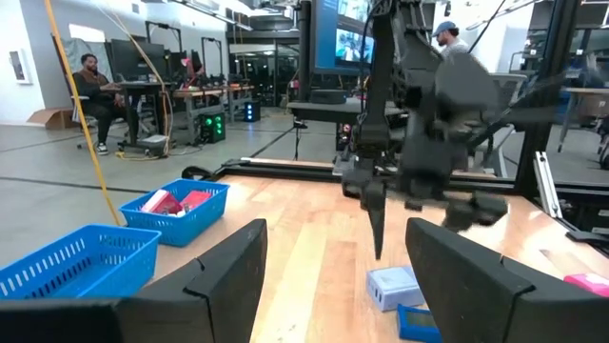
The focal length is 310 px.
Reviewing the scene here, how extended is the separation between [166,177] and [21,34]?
3.63 m

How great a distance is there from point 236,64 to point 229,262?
5.49m

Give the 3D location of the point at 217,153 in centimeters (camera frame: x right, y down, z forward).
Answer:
(-106.1, -25.2, 364.5)

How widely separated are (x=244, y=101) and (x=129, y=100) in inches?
72.85

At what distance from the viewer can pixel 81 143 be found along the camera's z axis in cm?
424.8

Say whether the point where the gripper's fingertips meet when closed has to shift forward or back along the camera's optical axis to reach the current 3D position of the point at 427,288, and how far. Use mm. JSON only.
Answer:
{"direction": "back", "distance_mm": 19}

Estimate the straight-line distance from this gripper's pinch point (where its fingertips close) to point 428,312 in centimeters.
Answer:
28.3

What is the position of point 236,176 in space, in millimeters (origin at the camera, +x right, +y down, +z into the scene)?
(-183, 4, 797)

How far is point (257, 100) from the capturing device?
512.9 centimetres

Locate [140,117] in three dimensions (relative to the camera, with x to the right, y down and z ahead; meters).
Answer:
(-2.004, -0.691, 3.679)

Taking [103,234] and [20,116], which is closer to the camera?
[103,234]

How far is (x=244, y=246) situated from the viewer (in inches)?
3.20

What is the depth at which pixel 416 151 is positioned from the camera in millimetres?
329

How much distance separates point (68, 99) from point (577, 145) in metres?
7.59

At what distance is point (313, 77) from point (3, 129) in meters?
6.07

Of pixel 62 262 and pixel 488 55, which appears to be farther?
pixel 488 55

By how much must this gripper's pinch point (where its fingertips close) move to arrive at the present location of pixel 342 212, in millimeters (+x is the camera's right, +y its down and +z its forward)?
(58, 54, 493)

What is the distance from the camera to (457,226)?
1.110 feet

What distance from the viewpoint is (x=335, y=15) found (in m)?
1.15

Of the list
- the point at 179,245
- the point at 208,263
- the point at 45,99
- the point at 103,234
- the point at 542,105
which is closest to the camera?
the point at 208,263

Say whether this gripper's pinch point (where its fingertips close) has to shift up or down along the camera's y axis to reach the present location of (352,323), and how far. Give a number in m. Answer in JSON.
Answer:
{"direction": "down", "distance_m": 0.141}

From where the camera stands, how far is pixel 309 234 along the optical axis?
51.7 centimetres

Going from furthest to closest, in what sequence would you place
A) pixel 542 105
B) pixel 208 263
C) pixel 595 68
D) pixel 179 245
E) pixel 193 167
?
pixel 595 68 > pixel 193 167 > pixel 542 105 > pixel 179 245 > pixel 208 263

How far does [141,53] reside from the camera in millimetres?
3720

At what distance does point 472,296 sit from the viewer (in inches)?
2.78

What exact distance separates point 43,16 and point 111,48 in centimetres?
186.7

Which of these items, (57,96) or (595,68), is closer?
(595,68)
